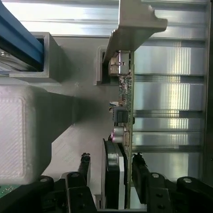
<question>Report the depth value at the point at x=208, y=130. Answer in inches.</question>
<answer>I'd estimate 7.2 in.</answer>
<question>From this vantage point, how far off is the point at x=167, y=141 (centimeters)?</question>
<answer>Depth: 19.8 cm.</answer>
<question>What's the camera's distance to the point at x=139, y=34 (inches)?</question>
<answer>About 3.0 in from the camera.</answer>
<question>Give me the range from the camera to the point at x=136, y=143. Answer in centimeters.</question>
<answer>It's about 19.7 cm away.</answer>
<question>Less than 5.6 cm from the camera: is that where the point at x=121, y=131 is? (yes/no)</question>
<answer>No</answer>
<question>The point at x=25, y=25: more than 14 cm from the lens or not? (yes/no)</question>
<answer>Yes</answer>
